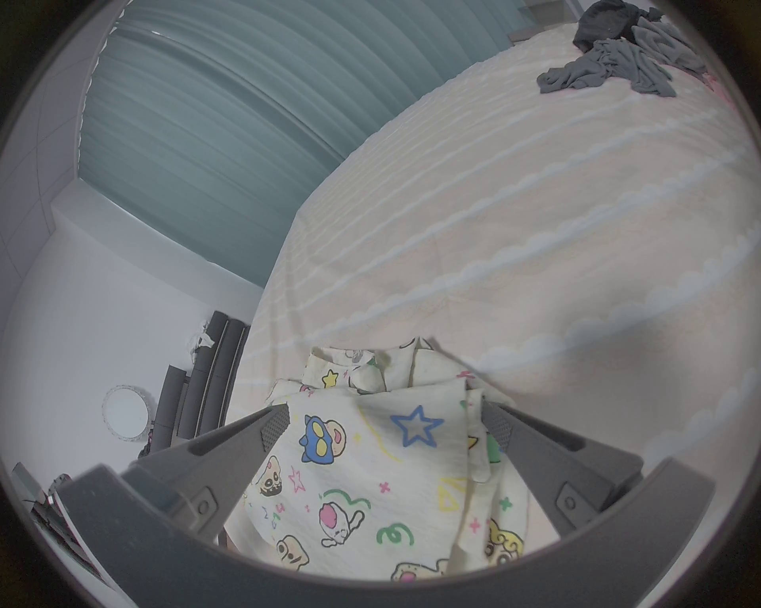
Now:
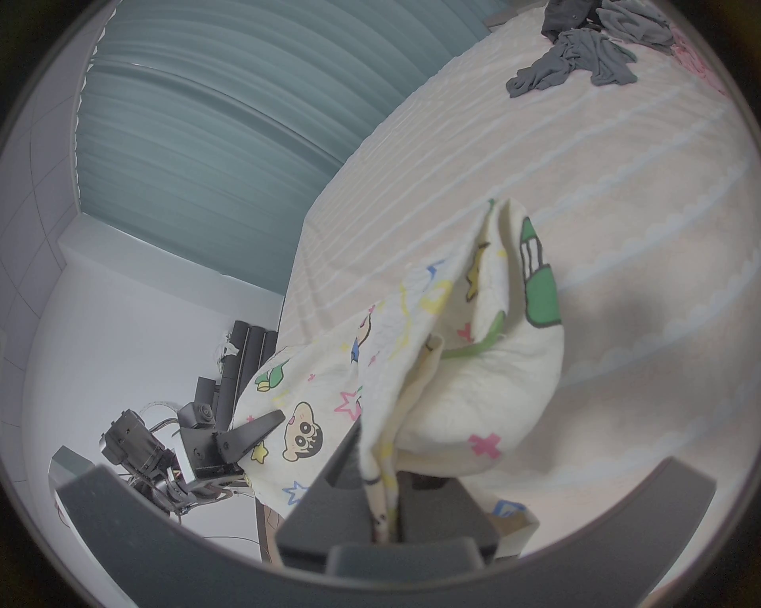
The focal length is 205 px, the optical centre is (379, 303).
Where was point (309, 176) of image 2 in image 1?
[309, 169]
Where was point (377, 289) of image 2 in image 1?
[360, 293]
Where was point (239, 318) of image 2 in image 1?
[219, 308]
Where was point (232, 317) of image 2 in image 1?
[212, 307]
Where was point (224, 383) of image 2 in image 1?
[194, 376]
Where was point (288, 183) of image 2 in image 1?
[286, 173]
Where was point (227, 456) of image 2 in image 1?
moved
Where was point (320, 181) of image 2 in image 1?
[319, 175]
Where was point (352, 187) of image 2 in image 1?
[350, 179]
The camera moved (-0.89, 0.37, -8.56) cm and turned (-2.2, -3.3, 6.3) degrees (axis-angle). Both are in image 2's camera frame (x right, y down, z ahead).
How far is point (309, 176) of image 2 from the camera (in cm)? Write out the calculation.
Same point in image 1: (309, 169)
Lens distortion: too large to triangulate
Estimated depth ≈ 127.0 cm
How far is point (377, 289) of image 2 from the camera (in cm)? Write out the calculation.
Same point in image 1: (360, 293)
Lens distortion: small
With the camera's turn undone = (360, 293) rotated by (2.2, 3.3, -6.3) degrees = (370, 287)
Shift in x = 370 - 377 = -7 px, too small to triangulate
Estimated depth ≈ 34.9 cm
